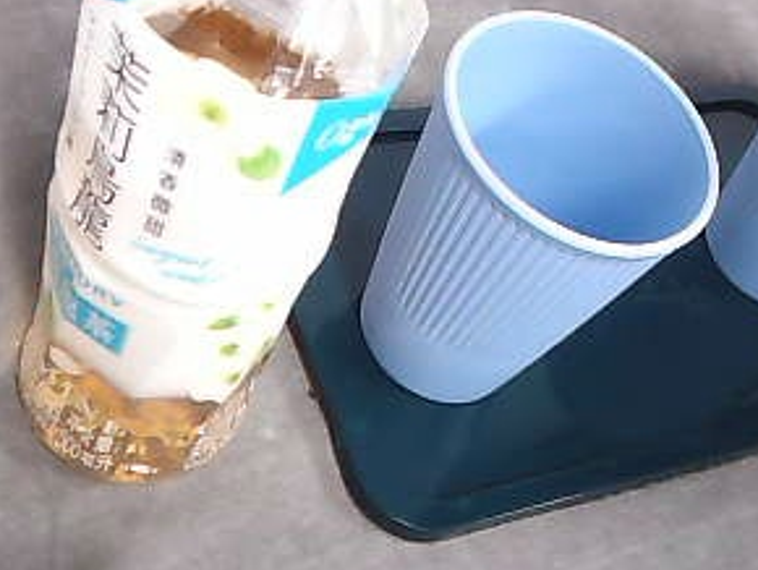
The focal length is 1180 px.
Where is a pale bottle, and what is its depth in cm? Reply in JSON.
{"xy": [205, 134], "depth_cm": 21.3}
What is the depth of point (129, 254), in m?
0.25
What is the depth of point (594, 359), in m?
0.42
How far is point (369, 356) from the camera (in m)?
0.38
